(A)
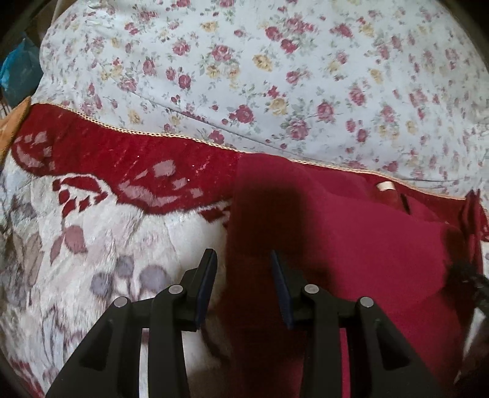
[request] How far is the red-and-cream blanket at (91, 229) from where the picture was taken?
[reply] about 149 mm
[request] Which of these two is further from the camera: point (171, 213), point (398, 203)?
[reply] point (398, 203)
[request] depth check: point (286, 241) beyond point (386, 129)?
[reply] no
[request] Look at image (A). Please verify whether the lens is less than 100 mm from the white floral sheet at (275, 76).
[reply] no
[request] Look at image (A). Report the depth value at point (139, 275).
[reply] about 126 mm
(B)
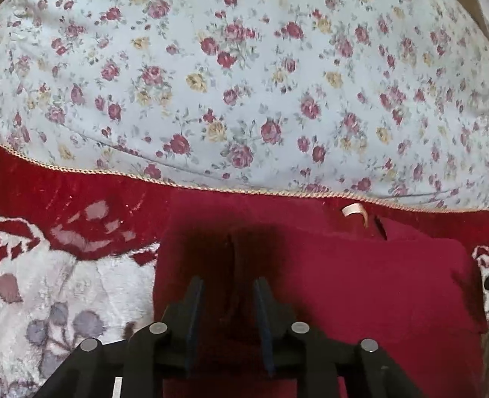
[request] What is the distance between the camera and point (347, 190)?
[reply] about 312 mm
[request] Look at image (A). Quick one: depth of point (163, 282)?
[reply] about 127 mm
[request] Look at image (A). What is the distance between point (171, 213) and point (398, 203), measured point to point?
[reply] about 308 mm
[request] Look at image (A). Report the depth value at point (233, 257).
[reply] about 134 mm
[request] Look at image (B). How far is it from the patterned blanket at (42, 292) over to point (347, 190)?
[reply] about 378 mm
